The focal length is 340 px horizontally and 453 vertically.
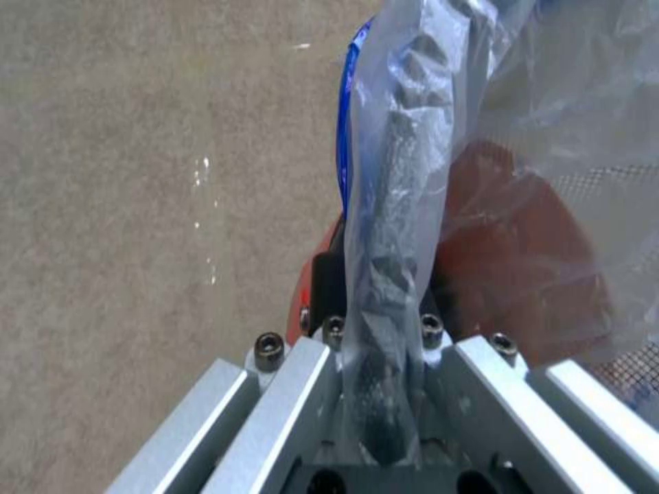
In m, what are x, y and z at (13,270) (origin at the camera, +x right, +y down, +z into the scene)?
(-0.381, 0.021, 0.400)

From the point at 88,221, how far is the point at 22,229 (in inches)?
2.87

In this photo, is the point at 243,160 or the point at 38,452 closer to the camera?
the point at 38,452

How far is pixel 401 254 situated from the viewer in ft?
0.304

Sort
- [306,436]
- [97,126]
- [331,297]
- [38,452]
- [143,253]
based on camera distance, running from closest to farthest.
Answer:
[306,436], [331,297], [38,452], [143,253], [97,126]

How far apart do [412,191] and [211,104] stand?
1.674 ft

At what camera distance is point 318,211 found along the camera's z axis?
49.5cm

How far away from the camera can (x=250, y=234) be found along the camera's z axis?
0.465 m

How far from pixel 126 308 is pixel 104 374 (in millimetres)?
60

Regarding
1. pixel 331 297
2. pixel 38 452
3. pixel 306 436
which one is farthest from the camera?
pixel 38 452

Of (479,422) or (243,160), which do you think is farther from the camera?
(243,160)

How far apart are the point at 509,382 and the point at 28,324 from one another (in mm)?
496

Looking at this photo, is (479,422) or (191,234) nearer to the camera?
(479,422)

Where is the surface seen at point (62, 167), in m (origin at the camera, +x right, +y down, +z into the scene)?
(-0.366, -0.082, 0.455)

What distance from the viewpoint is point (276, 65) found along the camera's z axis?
1.907 ft

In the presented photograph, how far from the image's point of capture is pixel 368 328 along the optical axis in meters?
0.093

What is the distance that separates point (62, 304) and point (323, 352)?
443mm

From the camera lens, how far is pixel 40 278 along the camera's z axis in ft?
1.318

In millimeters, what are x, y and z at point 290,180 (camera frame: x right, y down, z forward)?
(-60, -75, 505)

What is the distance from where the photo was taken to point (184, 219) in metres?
0.457

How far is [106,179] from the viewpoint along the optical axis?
45.9 centimetres

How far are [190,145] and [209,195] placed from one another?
7.3 cm

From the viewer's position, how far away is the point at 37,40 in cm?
52.1
